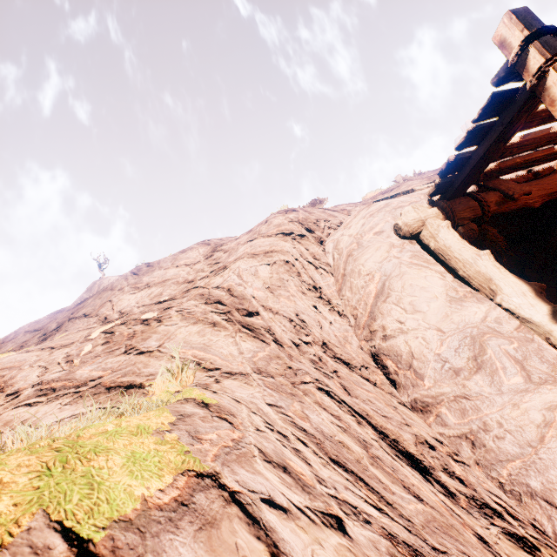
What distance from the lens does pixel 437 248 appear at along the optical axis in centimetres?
396

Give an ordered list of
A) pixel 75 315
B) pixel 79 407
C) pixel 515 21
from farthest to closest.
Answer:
pixel 75 315, pixel 515 21, pixel 79 407

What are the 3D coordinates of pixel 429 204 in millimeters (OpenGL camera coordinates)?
(2421, 1179, -4465)

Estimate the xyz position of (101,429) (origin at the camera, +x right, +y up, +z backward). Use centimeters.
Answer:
(-71, -60, -111)

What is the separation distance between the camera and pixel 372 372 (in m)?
3.37

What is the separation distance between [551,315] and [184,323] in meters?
4.09

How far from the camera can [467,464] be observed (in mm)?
2373

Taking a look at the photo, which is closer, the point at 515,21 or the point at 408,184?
the point at 515,21

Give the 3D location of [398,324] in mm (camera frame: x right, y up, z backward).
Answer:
(1445, -552, -3363)

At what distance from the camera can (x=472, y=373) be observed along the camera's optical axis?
2.59m

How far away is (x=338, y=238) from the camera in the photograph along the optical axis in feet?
17.5

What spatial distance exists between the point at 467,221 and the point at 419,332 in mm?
2327

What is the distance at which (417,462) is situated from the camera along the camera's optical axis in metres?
2.15

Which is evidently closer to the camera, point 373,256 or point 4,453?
point 4,453

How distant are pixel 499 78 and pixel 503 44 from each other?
0.27 m

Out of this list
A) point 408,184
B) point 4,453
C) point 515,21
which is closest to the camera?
point 4,453

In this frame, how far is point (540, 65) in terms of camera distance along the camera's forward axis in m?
2.25

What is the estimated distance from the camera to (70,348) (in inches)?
154

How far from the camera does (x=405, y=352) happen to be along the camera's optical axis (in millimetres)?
3189

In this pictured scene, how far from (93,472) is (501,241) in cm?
536

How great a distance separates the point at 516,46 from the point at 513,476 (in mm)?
3560

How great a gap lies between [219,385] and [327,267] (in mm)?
3276
